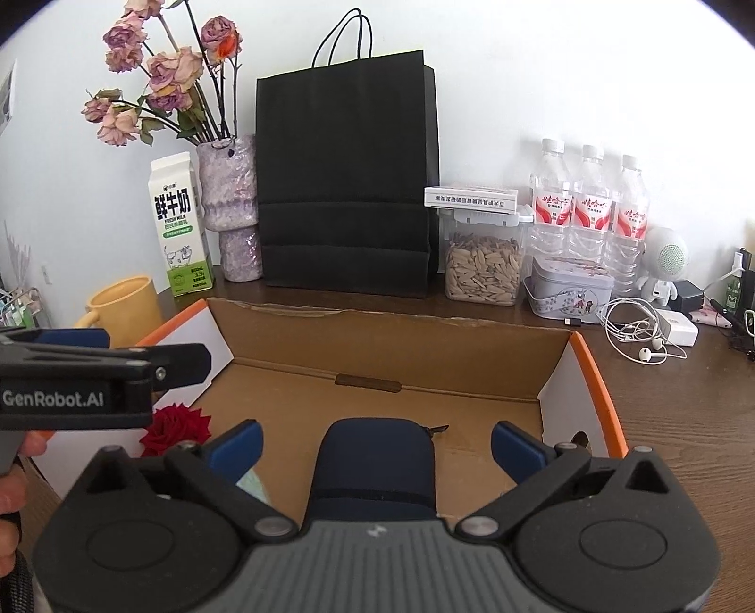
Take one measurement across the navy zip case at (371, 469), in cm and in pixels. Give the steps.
Physical size ≈ 7.2 cm
Opposite edges: (313, 474), (435, 465)
Apparent size = √((435 - 313)² + (474 - 465)²) = 122 px
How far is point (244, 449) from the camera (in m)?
0.109
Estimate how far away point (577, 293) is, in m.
0.381
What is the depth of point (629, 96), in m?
0.322
